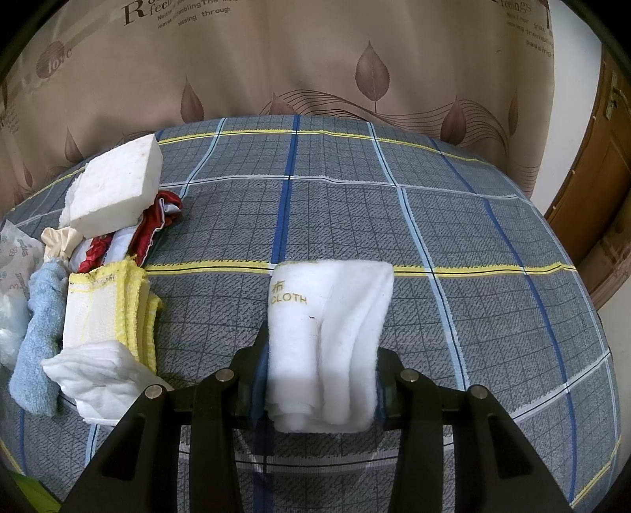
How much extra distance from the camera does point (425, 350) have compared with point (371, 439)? 29 mm
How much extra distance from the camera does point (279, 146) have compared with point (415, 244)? 88 mm
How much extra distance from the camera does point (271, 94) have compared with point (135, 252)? 139 mm
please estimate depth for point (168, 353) 110 mm
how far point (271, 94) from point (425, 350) 353 mm
